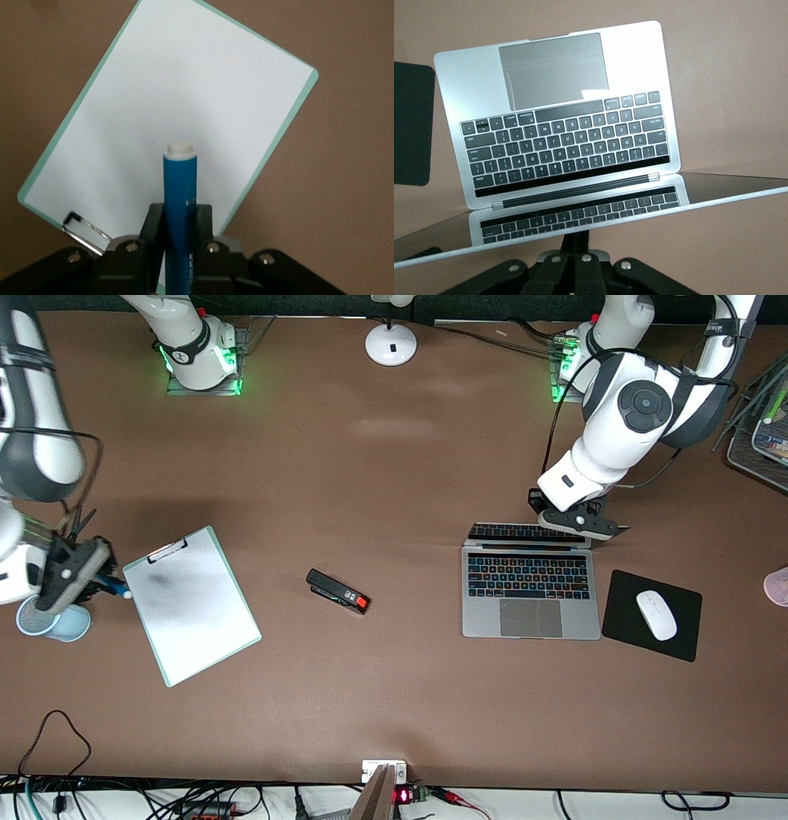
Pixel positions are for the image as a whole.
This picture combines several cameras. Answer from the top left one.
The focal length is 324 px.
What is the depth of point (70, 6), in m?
0.38
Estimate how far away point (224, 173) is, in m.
0.36
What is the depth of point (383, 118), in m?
0.36
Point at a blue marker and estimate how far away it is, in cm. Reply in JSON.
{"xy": [182, 198], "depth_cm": 14.4}
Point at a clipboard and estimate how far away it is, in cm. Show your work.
Location: (184, 98)
Edges: (96, 251), (238, 23)
Size in pixels = √((238 − 96)² + (251 − 23)²) = 269 px
True size ≈ 30.4 cm
Depth = focal length × true size / size in pixels = 324 × 30.4 / 269 = 36.6 cm
